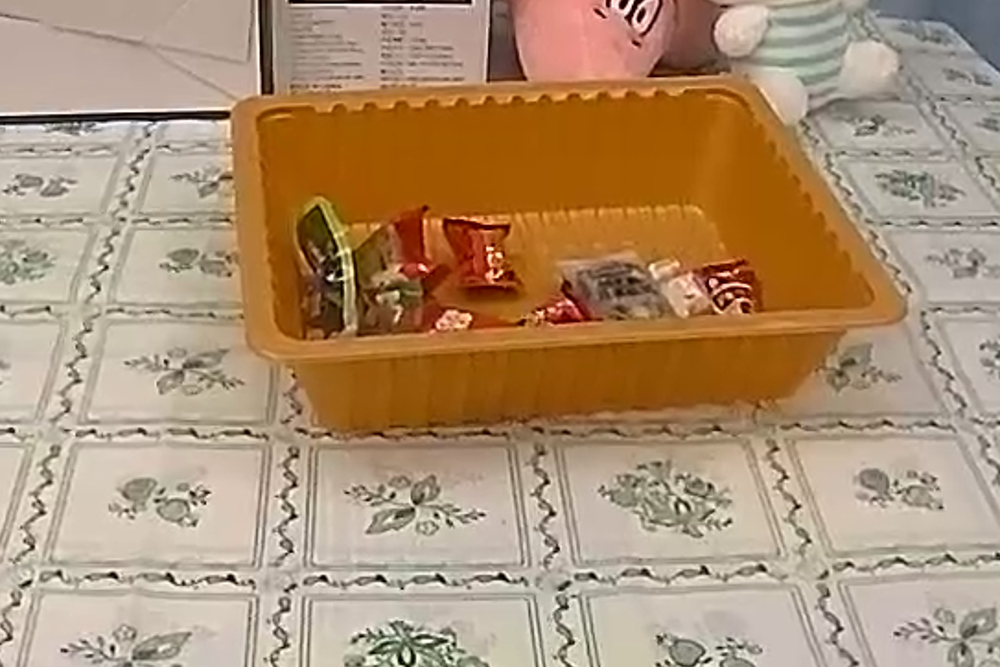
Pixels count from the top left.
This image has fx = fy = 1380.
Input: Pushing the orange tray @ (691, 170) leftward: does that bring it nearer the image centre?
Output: yes
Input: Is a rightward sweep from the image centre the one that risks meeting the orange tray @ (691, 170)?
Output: yes
